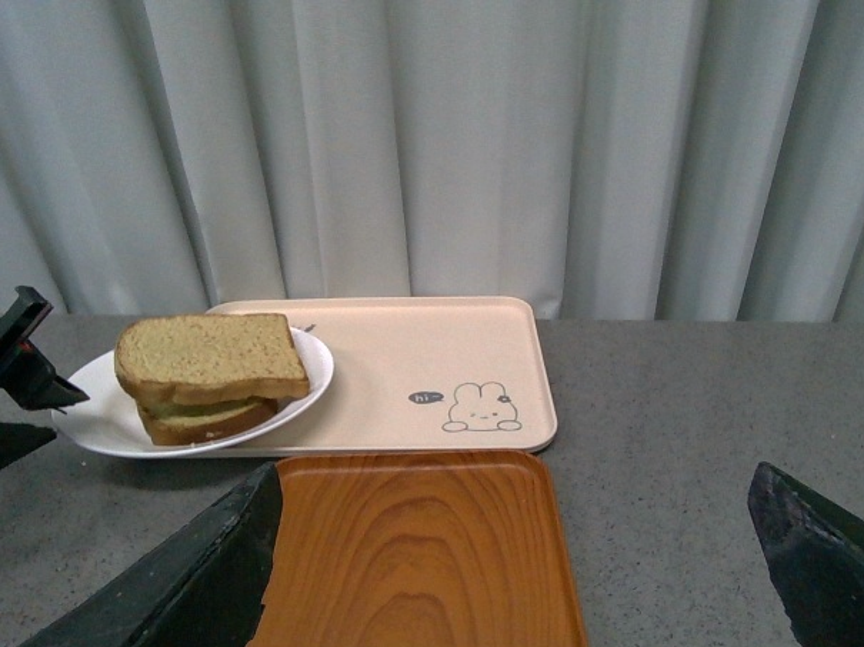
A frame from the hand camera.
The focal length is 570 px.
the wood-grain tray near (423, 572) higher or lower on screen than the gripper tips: Lower.
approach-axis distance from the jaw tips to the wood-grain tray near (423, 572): 6.6 inches.
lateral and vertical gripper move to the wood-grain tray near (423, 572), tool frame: 1.2 inches left / 9.3 inches down.
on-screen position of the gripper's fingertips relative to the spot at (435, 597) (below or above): Above.
